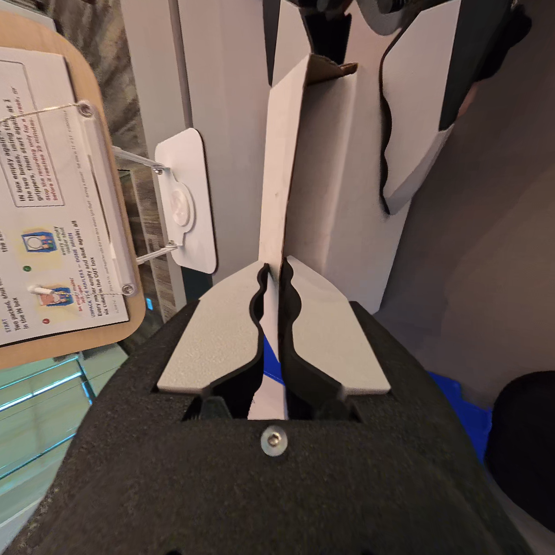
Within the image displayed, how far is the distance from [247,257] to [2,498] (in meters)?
3.768

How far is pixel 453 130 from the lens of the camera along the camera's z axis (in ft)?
0.522

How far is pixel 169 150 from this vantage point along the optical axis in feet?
1.310

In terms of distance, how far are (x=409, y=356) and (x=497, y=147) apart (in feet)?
0.534

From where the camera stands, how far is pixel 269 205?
13.4 cm

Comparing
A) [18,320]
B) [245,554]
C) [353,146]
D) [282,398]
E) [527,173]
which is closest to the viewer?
[245,554]

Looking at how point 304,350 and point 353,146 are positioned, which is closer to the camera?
point 304,350

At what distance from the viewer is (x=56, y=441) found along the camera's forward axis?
3.099 metres

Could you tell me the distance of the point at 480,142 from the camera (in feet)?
0.498

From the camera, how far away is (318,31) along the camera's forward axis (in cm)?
11.8

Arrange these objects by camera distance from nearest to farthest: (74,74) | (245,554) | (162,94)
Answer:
(245,554), (74,74), (162,94)

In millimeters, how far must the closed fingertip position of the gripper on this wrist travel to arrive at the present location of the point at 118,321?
263

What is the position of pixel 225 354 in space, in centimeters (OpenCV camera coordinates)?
(-1.6, 2.4, 7.2)

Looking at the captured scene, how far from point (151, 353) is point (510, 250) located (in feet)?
0.706

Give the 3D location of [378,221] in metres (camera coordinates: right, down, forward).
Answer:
(0.066, -0.036, 0.152)

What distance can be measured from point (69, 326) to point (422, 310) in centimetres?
38.6

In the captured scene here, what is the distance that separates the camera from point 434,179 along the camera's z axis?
173mm

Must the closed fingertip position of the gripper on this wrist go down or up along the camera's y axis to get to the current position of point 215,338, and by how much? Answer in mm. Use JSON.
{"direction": "down", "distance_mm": 29}

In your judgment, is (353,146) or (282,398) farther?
(282,398)

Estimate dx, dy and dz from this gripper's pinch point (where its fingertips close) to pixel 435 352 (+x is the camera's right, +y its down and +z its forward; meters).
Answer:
(0.138, 0.073, 0.057)

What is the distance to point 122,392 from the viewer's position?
0.061 metres

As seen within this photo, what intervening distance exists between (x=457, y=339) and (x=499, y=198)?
0.354 feet

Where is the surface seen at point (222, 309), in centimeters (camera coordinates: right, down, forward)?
(-2.1, 1.2, 9.0)

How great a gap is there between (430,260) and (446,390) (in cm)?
10.2

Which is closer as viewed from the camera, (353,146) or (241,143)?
(353,146)

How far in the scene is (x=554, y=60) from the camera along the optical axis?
125mm

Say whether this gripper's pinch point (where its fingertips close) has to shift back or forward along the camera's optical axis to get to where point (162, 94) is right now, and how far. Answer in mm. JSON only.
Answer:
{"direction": "forward", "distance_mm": 237}
